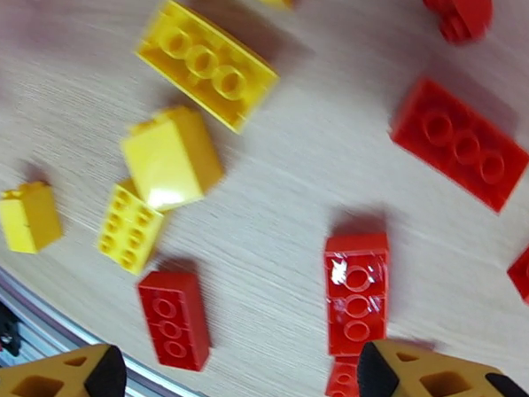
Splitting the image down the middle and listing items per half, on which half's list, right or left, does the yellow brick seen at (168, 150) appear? left
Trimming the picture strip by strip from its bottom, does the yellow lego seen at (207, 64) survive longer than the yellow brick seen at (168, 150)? yes
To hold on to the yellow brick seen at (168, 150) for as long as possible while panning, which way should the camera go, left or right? left
